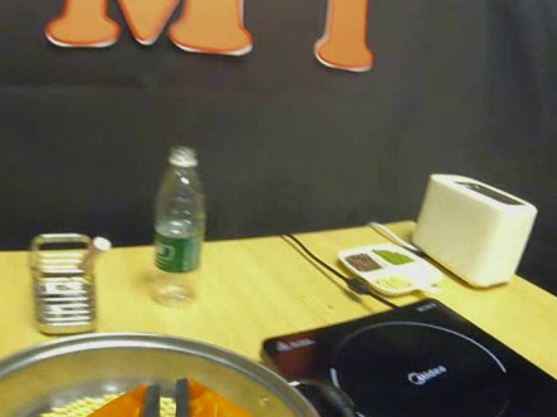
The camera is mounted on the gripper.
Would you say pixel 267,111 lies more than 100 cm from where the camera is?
no
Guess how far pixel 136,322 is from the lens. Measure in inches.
17.7 in
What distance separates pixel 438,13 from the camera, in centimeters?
86.8 cm
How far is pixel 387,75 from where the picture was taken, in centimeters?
86.8 cm
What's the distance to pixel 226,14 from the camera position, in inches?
25.2 in
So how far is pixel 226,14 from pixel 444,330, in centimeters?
65.1 cm
